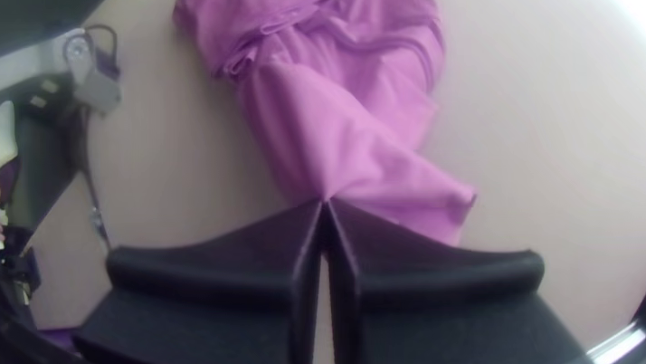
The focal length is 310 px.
> How far does the spot at pixel (220, 65) lie from the point of view of this shot (meters)? Roughly is fine. Just the number.
0.27
> Is the spot at pixel (438, 302) nearer to the camera than the spot at pixel (438, 136), or the other way round?
spot at pixel (438, 302)
> Looking at this photo, what's the depth of the spot at pixel (92, 151) (meters)? Roughly is fine. Just the number.
0.38
> I'm trying to tell which is farther from the camera, the spot at pixel (447, 140) or the spot at pixel (98, 217).
spot at pixel (98, 217)
> How far back from the lens is the spot at pixel (159, 231) (meters)? Roughly is fine. Just the number.
0.32
